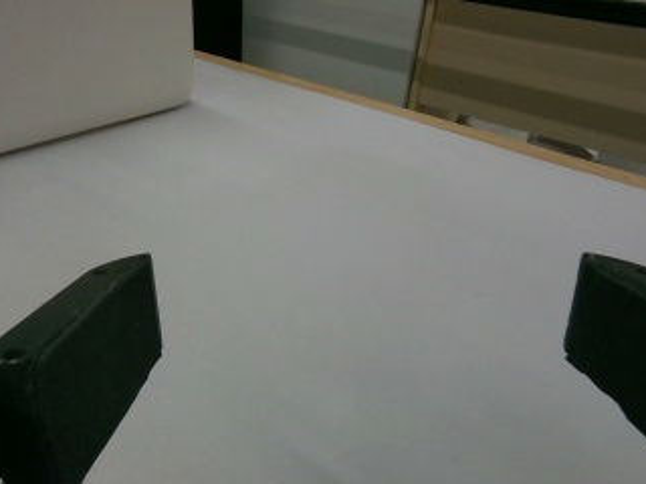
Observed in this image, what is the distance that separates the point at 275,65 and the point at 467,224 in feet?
5.299

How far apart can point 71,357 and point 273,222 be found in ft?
0.680

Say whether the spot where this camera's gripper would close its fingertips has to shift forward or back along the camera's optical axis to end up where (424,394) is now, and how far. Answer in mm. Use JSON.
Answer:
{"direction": "forward", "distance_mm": 63}

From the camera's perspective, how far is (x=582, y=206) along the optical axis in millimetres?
320

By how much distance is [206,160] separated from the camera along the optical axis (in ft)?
1.094

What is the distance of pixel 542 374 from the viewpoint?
0.188 meters

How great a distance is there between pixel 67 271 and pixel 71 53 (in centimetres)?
19.1

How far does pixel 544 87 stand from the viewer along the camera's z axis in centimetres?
127.8

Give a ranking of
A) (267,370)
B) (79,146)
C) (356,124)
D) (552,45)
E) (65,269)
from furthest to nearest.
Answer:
(552,45) > (356,124) > (79,146) > (65,269) > (267,370)

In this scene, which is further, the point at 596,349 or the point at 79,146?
the point at 79,146

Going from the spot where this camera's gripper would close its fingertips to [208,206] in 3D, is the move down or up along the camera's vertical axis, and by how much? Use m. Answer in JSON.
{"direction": "up", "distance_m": 0.029}

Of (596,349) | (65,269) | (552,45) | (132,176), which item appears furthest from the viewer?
(552,45)

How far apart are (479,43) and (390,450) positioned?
4.651ft

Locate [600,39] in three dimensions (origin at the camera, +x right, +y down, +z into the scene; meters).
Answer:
(0.734, -0.537, 1.147)

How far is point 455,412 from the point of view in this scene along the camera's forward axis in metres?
0.169

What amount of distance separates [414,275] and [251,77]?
0.391 m

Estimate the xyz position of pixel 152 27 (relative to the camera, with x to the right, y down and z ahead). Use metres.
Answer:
(-0.141, -0.178, 0.361)

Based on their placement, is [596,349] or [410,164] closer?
[596,349]

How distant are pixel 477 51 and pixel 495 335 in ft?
4.413

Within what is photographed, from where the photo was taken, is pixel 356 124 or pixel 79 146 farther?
pixel 356 124

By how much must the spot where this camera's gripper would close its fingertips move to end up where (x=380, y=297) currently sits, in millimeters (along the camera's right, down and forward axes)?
(20, 21, 108)

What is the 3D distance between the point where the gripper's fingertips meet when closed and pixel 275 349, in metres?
0.090

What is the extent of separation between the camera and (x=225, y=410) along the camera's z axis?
16.2cm

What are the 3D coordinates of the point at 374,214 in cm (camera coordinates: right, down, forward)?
(3.4, -1.8, 28.7)

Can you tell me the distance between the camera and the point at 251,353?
0.184 metres

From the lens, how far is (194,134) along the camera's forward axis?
37.6 centimetres

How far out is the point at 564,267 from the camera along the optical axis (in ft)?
0.838
